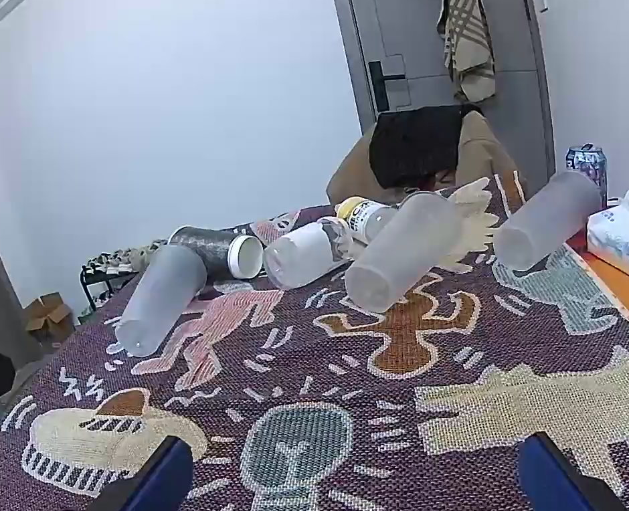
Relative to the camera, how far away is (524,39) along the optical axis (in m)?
1.538

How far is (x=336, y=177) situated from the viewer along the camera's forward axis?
4.195 feet

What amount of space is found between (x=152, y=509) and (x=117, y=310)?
55.3 centimetres

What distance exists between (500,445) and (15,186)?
292.4cm

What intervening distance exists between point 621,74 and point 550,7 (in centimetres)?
59.0

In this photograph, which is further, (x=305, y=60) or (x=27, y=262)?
(x=27, y=262)

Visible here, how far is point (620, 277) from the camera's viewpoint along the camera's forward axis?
0.365 meters

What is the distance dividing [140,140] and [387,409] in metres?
2.093

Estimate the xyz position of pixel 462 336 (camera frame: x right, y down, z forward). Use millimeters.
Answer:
(128, 68, 334)

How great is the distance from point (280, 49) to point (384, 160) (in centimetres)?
97.0

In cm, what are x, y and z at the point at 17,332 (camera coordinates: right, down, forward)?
(-215.2, 44.9, 235.7)

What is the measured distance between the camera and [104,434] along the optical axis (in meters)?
0.310

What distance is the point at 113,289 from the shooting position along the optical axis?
2156mm

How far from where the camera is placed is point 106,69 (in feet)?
6.062

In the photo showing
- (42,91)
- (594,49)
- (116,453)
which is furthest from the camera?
(42,91)

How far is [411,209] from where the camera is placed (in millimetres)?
475

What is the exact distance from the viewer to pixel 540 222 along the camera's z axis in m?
0.417

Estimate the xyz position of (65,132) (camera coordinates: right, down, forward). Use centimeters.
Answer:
(-143.9, -75.9, 199.9)

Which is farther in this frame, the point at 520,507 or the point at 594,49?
the point at 594,49

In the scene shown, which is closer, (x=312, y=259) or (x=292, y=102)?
(x=312, y=259)

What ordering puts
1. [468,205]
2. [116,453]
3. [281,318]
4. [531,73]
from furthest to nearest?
1. [531,73]
2. [468,205]
3. [281,318]
4. [116,453]

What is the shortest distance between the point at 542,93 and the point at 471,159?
1.075 meters

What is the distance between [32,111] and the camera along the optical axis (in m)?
1.967
